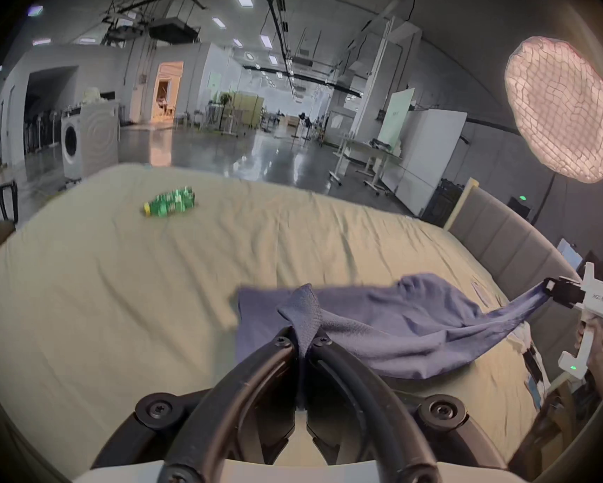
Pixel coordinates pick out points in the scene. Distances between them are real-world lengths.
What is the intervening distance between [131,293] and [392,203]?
3388 mm

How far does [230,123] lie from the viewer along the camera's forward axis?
14.673 feet

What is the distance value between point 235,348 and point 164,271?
20.5 cm

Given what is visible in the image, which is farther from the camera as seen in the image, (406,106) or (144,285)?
(406,106)

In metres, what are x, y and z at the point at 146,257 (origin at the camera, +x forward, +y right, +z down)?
(0.328, -0.315, 0.033)

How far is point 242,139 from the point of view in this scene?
438.4 centimetres

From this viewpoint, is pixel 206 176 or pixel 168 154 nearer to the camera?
pixel 206 176

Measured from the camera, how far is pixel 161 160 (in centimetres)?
227.0

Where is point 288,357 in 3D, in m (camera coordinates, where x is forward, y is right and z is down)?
(0.078, -0.006, 0.051)

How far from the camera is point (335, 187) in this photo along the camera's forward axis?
2829 mm

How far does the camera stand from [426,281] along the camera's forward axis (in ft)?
1.578

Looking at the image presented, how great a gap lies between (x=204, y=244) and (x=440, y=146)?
3.226 m

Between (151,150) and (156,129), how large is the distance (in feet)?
8.411

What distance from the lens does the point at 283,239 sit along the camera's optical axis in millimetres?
518

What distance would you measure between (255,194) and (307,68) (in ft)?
24.540

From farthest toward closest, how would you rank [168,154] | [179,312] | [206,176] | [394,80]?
[394,80]
[168,154]
[206,176]
[179,312]

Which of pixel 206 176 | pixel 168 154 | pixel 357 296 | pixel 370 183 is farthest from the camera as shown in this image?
pixel 370 183

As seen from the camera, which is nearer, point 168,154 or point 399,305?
point 399,305

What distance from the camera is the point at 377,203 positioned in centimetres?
277.1

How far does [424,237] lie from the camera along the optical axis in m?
0.829

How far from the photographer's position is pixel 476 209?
85.0 cm

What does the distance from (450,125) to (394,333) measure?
314.4 cm

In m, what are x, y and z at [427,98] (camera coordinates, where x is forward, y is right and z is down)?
(5.083, 4.589, -5.197)
